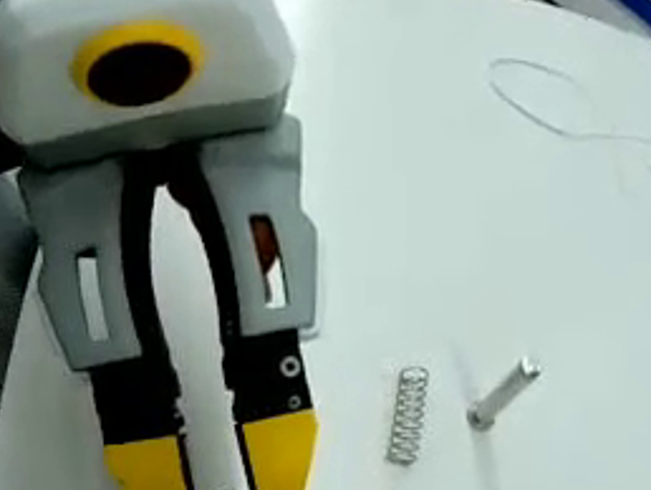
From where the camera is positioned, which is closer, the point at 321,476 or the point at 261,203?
the point at 261,203

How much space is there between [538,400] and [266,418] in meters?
0.21

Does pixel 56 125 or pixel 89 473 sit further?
pixel 89 473

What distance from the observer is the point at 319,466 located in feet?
0.79

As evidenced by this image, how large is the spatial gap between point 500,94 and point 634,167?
16.3 centimetres

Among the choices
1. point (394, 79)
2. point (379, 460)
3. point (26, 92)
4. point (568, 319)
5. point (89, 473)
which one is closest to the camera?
point (26, 92)

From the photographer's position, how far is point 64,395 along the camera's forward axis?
9.31 inches

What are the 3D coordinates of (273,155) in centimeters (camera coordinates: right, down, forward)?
(-1.4, -2.6, 15.0)

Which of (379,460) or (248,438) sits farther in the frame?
(379,460)

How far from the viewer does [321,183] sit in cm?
37.4

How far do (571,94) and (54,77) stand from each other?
0.60 meters

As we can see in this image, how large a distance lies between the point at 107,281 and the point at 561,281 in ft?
1.05

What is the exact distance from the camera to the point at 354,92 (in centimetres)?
46.7

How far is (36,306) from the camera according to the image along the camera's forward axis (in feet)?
0.88

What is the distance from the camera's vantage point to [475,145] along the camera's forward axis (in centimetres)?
44.6

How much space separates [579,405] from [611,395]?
1.24 inches

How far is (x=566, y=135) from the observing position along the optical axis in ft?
1.64

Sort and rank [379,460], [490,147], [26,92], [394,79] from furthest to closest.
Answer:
[394,79], [490,147], [379,460], [26,92]

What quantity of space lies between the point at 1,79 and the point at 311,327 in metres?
0.10

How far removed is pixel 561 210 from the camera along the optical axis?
411 millimetres

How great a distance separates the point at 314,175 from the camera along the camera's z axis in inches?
14.93

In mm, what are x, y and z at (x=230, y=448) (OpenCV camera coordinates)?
(-43, 97, 238)

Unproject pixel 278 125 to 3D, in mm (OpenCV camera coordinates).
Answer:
(-13, -35, 152)
